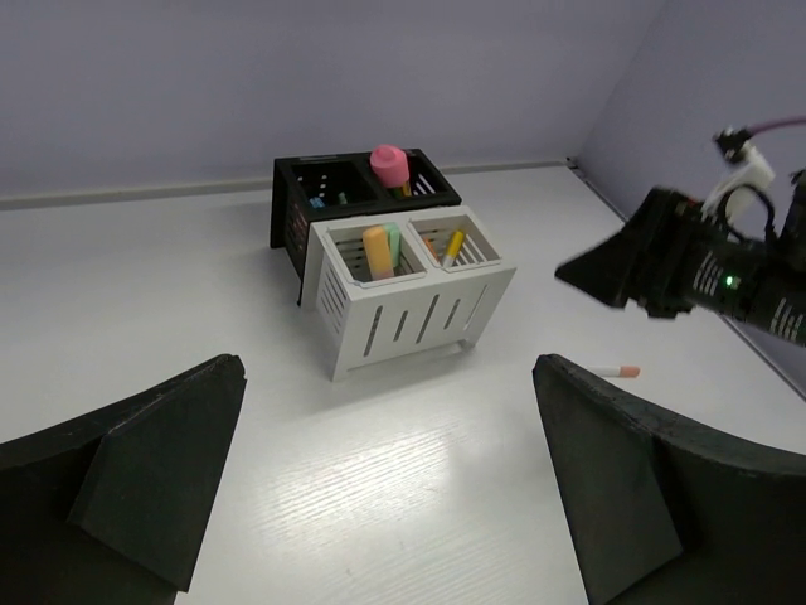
Lateral offset direction of the organizer located at (x=426, y=308) relative to the TCP: left or right? Right.
How far ahead of the fingertips, along the gripper's axis, is the organizer located at (x=426, y=308) (cm)? Around 22.8 cm.
